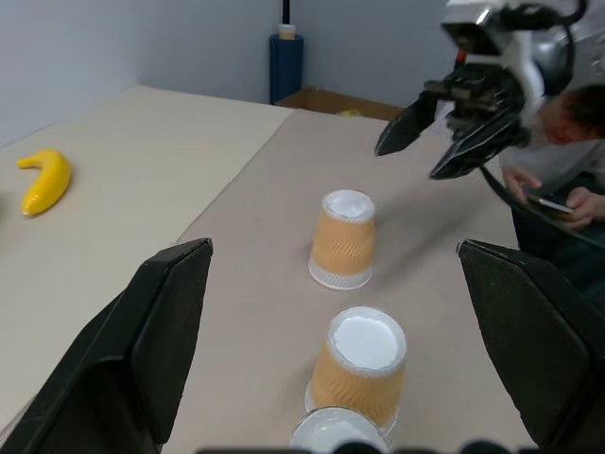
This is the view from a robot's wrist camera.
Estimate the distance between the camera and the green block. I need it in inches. no green block in this image
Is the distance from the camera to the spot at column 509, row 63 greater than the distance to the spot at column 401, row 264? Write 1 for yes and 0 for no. 0
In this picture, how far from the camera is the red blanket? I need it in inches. can't see any red blanket
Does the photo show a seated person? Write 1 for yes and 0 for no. 1
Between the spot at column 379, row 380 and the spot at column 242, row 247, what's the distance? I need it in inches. 9.5
